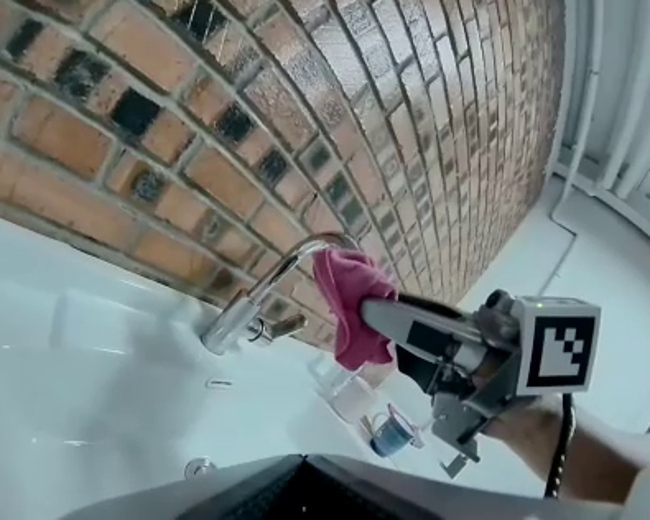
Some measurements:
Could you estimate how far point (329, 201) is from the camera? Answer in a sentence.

Point (329, 201) appears at a camera distance of 45.1 centimeters.

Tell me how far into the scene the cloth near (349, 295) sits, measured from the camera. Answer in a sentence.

The cloth near (349, 295) is at a depth of 21.8 centimeters.

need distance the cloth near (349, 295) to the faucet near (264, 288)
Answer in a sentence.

In the real scene, the cloth near (349, 295) and the faucet near (264, 288) are separated by 17.5 centimeters, point to point.

